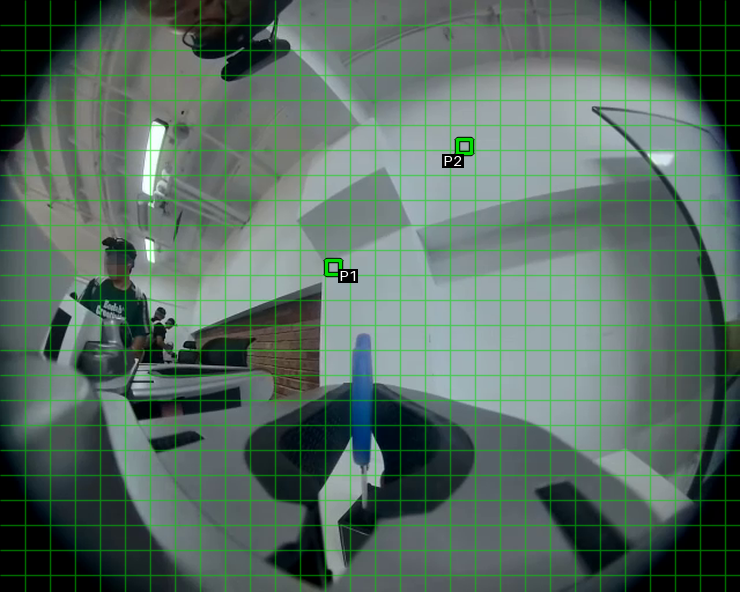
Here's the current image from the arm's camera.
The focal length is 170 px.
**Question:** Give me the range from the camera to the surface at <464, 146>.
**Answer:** From the lens, the surface at <464, 146> is about 520 mm away.

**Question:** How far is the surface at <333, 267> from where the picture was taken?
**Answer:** The range from the camera to the surface at <333, 267> is 686 mm.

